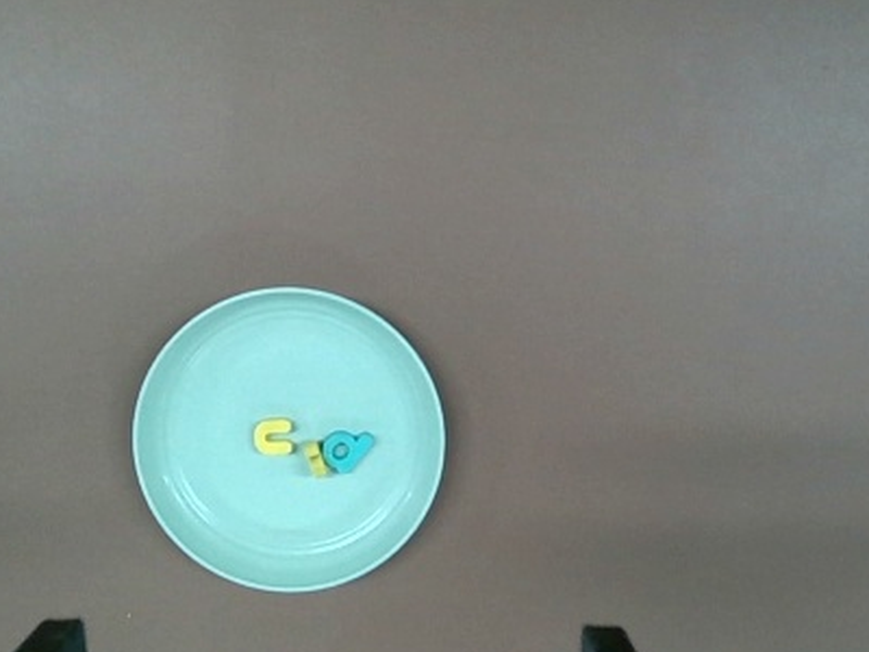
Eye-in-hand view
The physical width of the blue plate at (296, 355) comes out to 8 inches.
